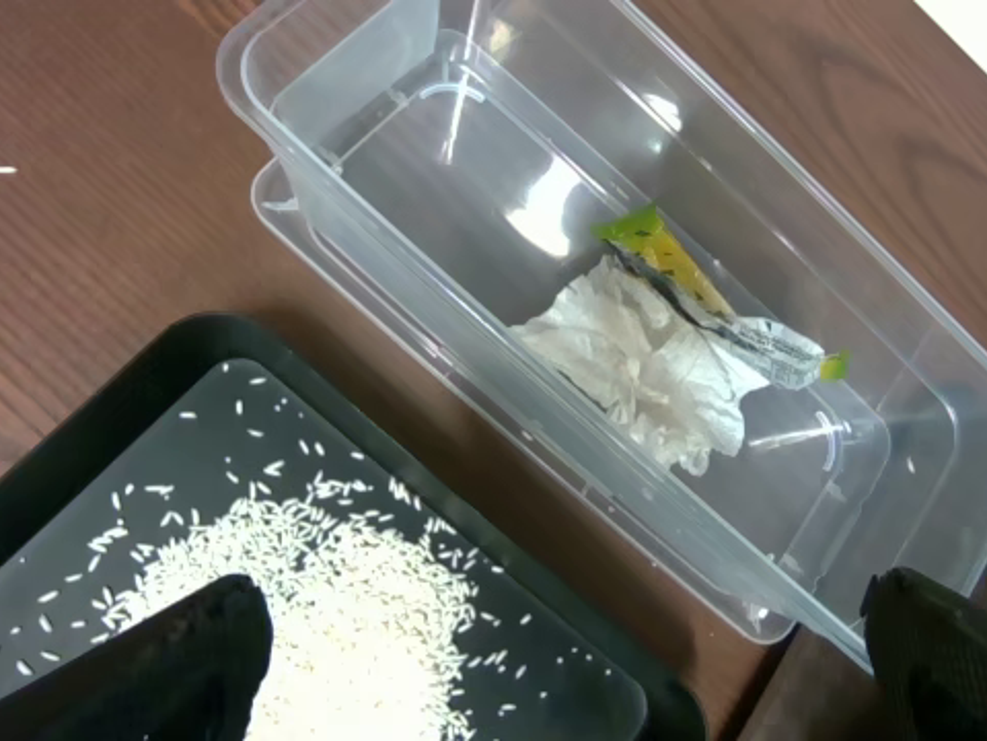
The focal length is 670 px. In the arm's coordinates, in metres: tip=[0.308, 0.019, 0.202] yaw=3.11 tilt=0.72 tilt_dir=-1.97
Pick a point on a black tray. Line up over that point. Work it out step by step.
Black tray: at (11, 542)
Where the gripper would land: (414, 541)
Gap right in the image ≈ -0.150 m
Gap up in the image ≈ -0.001 m
Image right, in the arm's axes = (cos(yaw), sin(yaw)) = (cos(3.11), sin(3.11)) = (-1.000, 0.032)
Image up, in the arm's axes = (-sin(yaw), cos(yaw)) = (-0.032, -1.000)
Move = gap right × image right + gap up × image up = -0.150 × (-1.000, 0.032) + (-0.001) × (-0.032, -1.000) = (0.150, -0.004) m
New position = tip + move = (0.308, 0.019) + (0.150, -0.004) = (0.458, 0.015) m
Distance to move = √(0.150² + (-0.004)²) = 0.150 m
Lined up before the move (within 0.02 m)? 0.150 ≥ 0.02, so no
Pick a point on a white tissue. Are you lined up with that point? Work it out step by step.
White tissue: at (654, 369)
Where the gripper would land: (414, 541)
Gap right in the image ≈ 0.097 m
Gap up in the image ≈ 0.076 m
Image right, in the arm's axes = (cos(yaw), sin(yaw)) = (cos(3.11), sin(3.11)) = (-1.000, 0.032)
Image up, in the arm's axes = (-sin(yaw), cos(yaw)) = (-0.032, -1.000)
Move = gap right × image right + gap up × image up = 0.097 × (-1.000, 0.032) + 0.076 × (-0.032, -1.000) = (-0.099, -0.073) m
New position = tip + move = (0.308, 0.019) + (-0.099, -0.073) = (0.209, -0.054) m
Distance to move = √((-0.099)² + (-0.073)²) = 0.123 m
Lined up (within 0.02 m)? 0.123 ≥ 0.02, so no
